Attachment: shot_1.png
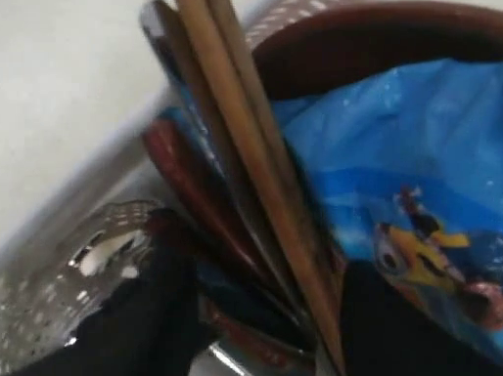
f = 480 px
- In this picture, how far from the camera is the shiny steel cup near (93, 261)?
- It's about 14.6 centimetres away.
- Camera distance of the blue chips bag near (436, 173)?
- Roughly 10.1 centimetres from the viewpoint.
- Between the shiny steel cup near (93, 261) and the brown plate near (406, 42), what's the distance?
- Around 10.7 centimetres.
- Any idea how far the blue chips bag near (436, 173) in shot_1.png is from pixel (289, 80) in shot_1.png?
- The distance is about 6.1 centimetres.
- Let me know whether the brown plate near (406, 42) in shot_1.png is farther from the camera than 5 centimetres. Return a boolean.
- true
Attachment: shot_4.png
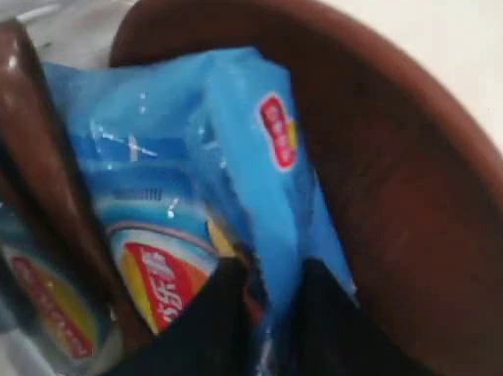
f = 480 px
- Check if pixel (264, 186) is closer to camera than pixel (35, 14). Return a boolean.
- true
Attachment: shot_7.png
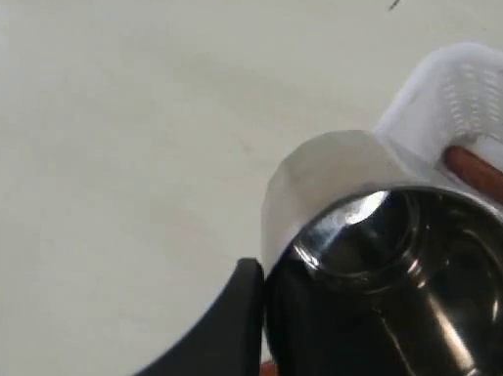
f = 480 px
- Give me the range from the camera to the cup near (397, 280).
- Depth: 15.8 centimetres.
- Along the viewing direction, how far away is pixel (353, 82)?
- The camera is 29.7 centimetres from pixel (353, 82).
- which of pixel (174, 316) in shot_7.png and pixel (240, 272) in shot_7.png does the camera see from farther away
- I think pixel (174, 316) in shot_7.png.
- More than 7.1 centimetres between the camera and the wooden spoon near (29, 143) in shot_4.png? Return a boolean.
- true
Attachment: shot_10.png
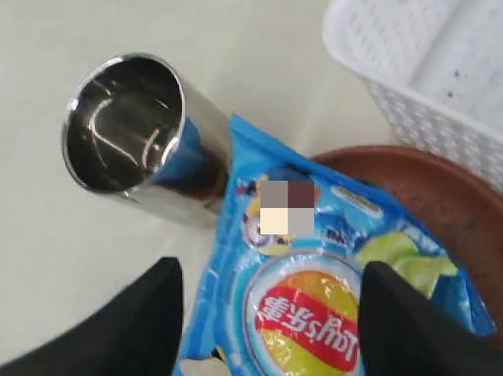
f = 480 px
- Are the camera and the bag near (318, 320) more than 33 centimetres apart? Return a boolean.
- false
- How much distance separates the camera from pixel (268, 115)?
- Close to 28.4 centimetres.
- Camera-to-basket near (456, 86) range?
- Maybe 24.5 centimetres.
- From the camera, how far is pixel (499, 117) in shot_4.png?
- Somewhere near 30.3 centimetres.
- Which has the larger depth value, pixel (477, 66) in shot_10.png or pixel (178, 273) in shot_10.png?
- Pixel (477, 66) in shot_10.png is the more distant one.
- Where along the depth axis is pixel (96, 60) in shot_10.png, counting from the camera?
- I'd estimate 35.1 centimetres.
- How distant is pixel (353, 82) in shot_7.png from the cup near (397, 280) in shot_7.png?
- Looks like 17.0 centimetres.
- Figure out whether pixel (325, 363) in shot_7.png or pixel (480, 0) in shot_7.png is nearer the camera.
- Pixel (325, 363) in shot_7.png.
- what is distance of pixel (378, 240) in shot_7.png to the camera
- Around 16.2 centimetres.
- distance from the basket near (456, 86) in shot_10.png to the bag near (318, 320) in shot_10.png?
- ~14.4 centimetres
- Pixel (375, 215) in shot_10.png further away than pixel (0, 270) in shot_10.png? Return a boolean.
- false
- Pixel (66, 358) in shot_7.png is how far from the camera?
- 36.0 centimetres, roughly.
